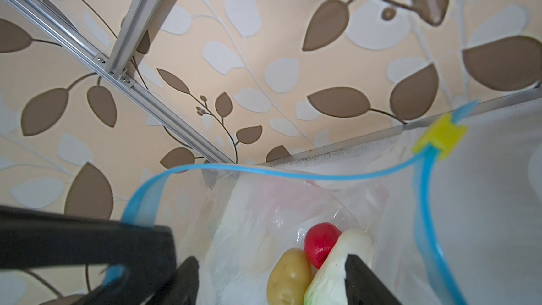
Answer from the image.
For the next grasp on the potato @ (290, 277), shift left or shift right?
right

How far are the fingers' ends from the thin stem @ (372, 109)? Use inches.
around 14.9in

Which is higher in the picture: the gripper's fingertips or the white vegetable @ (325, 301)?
the gripper's fingertips

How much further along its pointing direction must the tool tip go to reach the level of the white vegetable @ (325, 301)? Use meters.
around 0.077m

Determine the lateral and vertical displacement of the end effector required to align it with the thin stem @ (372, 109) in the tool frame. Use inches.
7.6in to the right, then 1.3in down

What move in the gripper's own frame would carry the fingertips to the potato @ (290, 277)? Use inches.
1.1in to the right, then 7.7in down, then 4.9in forward

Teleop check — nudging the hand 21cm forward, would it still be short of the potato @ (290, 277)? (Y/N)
N

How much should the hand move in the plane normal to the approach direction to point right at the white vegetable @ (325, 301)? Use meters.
0.062m to the right, then 0.164m down

